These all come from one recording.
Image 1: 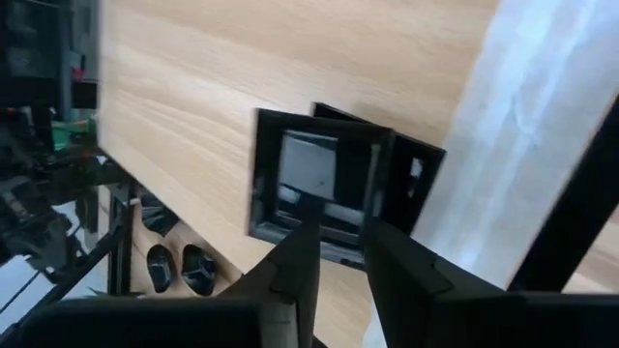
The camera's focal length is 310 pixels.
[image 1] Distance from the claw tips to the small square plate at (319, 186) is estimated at 2.6cm.
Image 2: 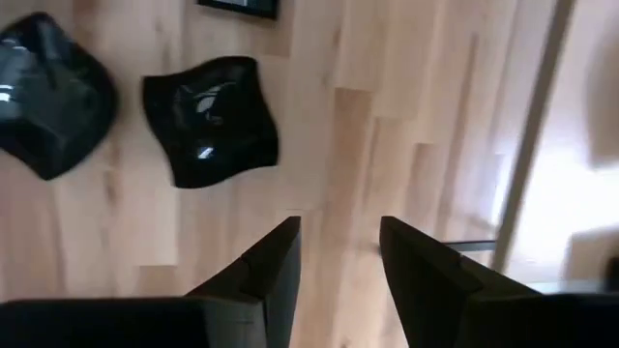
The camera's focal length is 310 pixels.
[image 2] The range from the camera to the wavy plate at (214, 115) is 24.0cm.
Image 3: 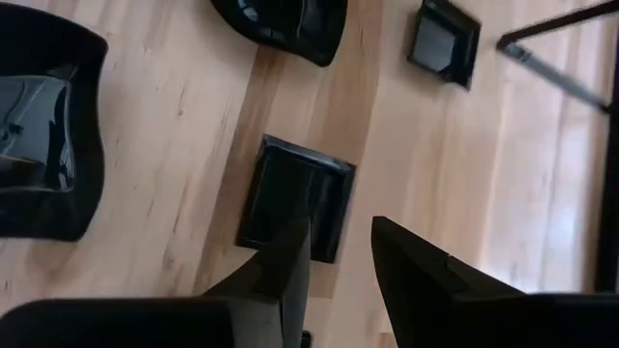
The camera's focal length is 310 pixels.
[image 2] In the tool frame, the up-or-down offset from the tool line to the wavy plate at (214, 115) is 1.4cm up.
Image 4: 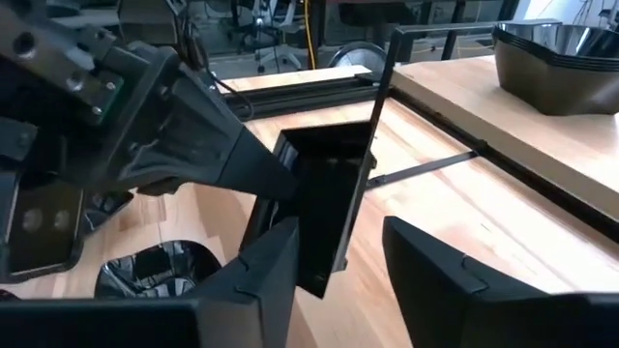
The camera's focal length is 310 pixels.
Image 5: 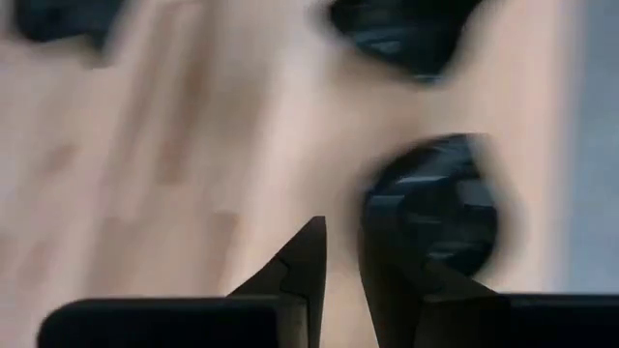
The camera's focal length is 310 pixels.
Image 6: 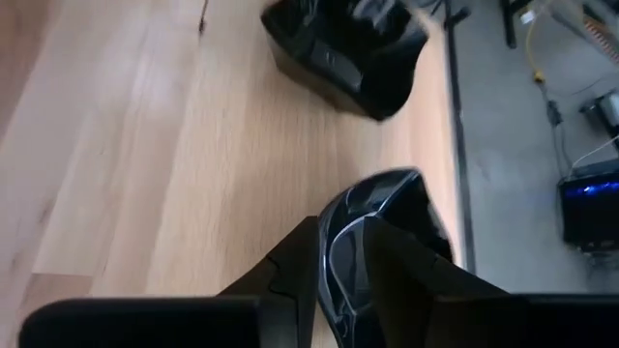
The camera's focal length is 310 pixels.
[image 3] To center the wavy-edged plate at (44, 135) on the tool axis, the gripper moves 13.1cm left and 2.3cm up.
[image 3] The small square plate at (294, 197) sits 8.6cm from the gripper's fingertips.
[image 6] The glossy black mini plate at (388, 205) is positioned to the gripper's right.
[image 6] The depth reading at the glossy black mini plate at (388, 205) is 16.8cm.
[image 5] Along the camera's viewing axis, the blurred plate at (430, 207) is 17.9cm out.
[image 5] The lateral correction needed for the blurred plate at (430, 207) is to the right.
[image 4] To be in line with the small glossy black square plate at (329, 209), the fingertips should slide 0.5cm left.
